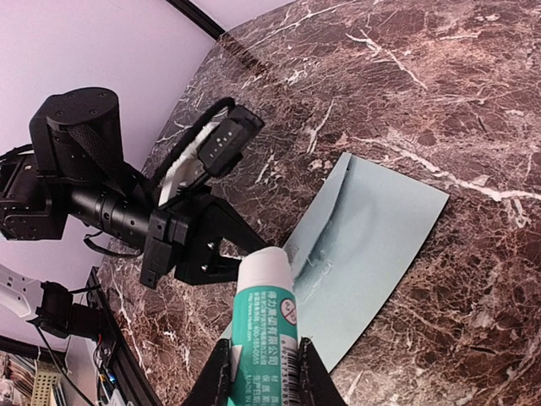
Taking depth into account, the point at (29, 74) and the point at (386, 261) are 29.3 inches apart.
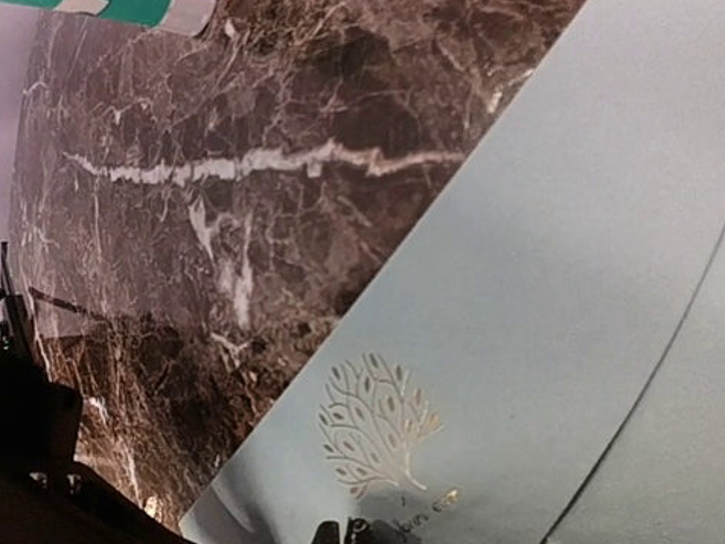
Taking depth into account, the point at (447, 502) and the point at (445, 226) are 1.8 inches apart.
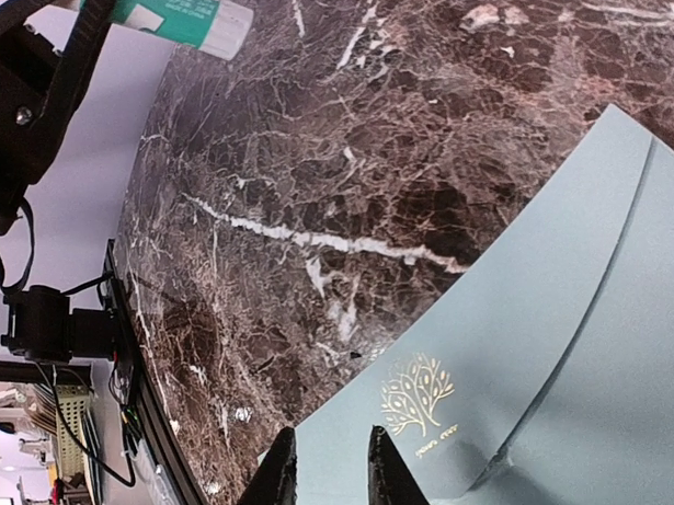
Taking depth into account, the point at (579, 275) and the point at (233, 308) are 7.3 inches apart.
